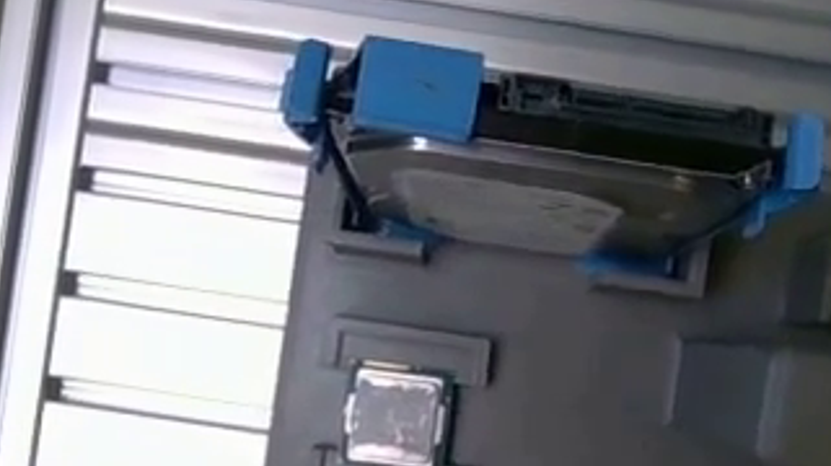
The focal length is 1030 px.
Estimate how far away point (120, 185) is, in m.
0.378
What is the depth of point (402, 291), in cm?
36.8
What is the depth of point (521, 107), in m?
0.224
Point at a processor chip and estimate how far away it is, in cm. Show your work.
Location: (394, 420)
Edges: (344, 410), (447, 425)
Span in the image = √((447 - 344)² + (425 - 410)²) = 104 px
Real span ≈ 3.6 cm
Depth = focal length · real span / span in the image = 1030 · 3.6 / 104 = 35.7 cm
